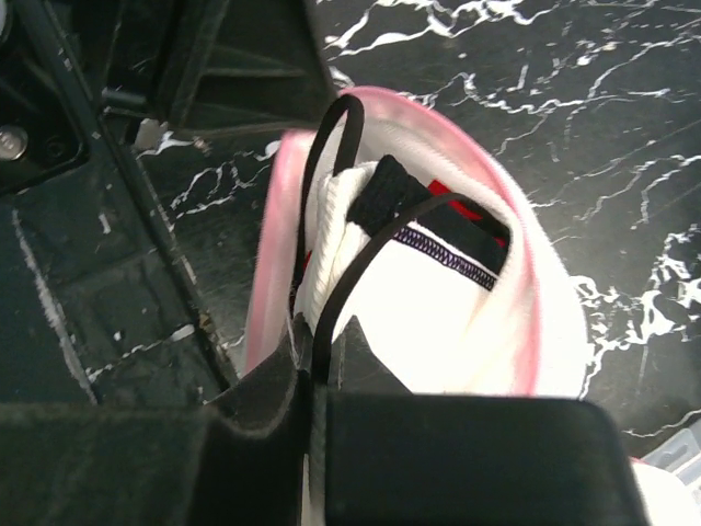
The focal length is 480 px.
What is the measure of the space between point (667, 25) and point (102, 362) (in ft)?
1.36

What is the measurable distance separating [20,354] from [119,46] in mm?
214

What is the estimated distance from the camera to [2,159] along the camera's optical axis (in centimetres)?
26.5

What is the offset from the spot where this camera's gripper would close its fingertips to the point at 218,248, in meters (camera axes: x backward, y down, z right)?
(-0.123, -0.028, -0.068)

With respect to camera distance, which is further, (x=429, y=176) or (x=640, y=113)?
(x=640, y=113)

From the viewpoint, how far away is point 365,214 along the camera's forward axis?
13.4 cm

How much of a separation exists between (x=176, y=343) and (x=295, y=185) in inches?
4.98

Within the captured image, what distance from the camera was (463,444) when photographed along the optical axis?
32mm

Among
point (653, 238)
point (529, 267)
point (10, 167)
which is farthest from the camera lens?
point (653, 238)

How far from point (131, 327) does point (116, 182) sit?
8.4 centimetres

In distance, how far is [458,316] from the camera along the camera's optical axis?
159 mm

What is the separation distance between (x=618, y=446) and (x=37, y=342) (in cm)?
29.4

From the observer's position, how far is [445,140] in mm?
177

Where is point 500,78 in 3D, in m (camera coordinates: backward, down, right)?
(-0.302, -0.117, 0.095)

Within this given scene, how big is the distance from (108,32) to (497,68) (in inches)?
9.97

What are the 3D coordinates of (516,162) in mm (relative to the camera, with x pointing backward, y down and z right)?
(-295, -62, 104)

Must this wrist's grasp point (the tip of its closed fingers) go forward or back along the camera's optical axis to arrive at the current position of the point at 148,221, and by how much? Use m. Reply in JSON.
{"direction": "forward", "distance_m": 0.123}

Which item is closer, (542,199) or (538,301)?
(538,301)

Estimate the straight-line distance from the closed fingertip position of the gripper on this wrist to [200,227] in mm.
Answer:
151

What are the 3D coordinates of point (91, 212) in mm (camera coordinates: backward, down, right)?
(-270, -29, -147)

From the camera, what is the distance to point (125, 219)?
0.27 meters

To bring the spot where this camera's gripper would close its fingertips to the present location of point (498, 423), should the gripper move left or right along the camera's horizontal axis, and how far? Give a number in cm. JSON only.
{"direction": "right", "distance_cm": 1.7}

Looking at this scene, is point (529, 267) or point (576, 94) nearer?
point (529, 267)

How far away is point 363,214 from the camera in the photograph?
0.439 ft

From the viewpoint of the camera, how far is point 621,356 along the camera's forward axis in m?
0.29

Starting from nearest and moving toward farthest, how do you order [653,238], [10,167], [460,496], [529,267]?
[460,496], [529,267], [10,167], [653,238]

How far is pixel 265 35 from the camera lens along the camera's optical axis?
152 mm
